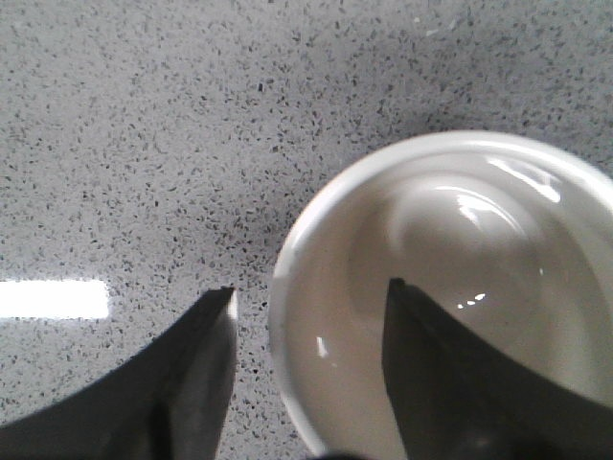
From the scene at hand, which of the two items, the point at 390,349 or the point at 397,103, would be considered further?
the point at 397,103

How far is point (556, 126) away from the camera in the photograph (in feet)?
0.614

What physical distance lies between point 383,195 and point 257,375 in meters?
0.100

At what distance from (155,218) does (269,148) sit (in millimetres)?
65

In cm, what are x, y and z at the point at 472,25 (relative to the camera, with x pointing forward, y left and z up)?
(19.4, -6.8, 7.5)

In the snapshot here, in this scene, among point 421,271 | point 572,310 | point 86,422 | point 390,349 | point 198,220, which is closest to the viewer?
point 86,422

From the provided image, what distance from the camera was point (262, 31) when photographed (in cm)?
21.2

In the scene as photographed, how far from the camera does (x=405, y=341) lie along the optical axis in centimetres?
10.6

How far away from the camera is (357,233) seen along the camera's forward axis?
20.2 centimetres

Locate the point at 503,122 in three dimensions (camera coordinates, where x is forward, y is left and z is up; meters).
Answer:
(0.191, -0.079, 0.035)

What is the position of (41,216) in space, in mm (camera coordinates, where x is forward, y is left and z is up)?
(237, 133, -4)

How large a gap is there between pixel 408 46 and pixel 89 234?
0.173m

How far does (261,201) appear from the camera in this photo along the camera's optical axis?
213 millimetres

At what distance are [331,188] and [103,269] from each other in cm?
15.8

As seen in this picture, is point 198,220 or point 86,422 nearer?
point 86,422

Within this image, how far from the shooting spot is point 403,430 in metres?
0.107

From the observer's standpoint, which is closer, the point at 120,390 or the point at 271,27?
the point at 120,390

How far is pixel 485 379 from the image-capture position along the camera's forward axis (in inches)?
2.96

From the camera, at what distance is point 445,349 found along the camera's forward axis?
8.5cm

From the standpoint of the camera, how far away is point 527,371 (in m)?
0.078

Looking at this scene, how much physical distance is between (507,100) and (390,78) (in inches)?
1.88

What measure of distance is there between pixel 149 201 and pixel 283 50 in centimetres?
9.4

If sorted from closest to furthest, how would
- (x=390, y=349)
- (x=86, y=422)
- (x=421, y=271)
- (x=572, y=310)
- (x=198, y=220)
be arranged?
(x=86, y=422), (x=390, y=349), (x=572, y=310), (x=421, y=271), (x=198, y=220)
